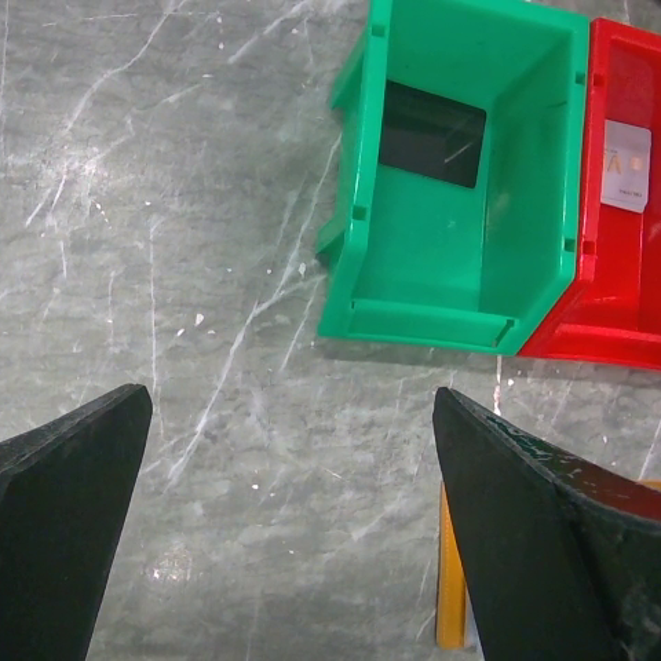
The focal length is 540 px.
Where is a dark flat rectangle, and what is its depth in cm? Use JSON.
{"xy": [433, 134], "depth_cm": 34.0}
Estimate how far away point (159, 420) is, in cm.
30.3
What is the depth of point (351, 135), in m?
0.29
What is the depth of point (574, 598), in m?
0.07
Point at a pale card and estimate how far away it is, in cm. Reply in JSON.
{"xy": [627, 163], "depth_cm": 36.6}
